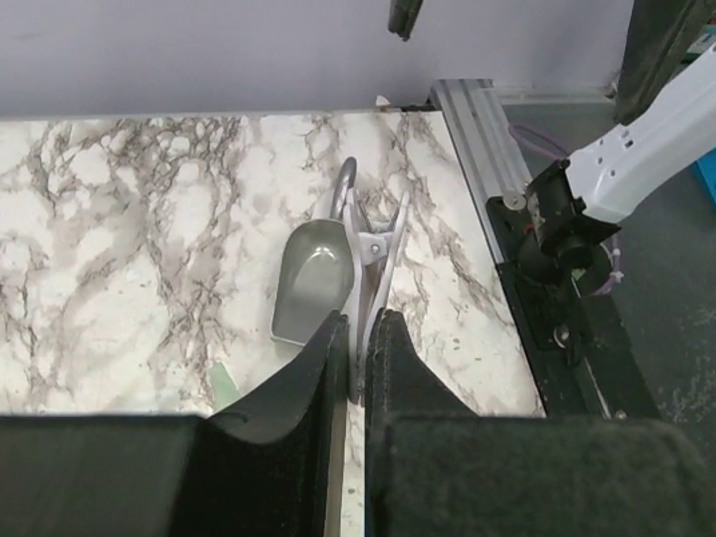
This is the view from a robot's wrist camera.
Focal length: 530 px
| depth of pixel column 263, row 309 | 53.6 centimeters |
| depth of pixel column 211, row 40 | 60.9 centimeters |
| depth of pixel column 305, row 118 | 67.0 centimeters |
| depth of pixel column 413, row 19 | 15.2 centimeters |
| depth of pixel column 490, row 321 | 56.3 centimeters |
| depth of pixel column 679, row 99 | 37.5 centimeters |
